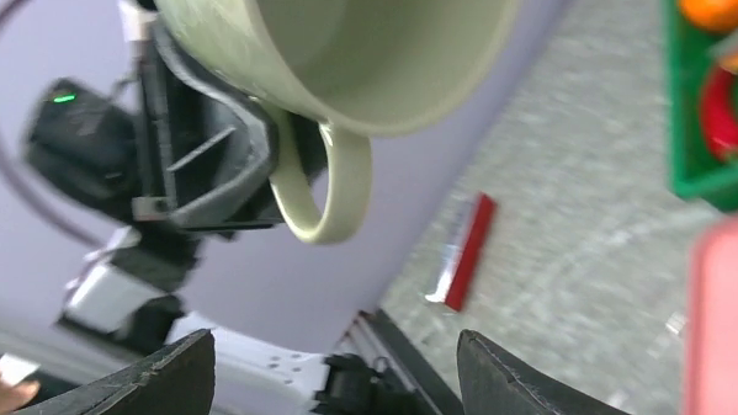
Of the mug @ (370, 60) and the pink tray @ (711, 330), the fingertips are closer to the mug.
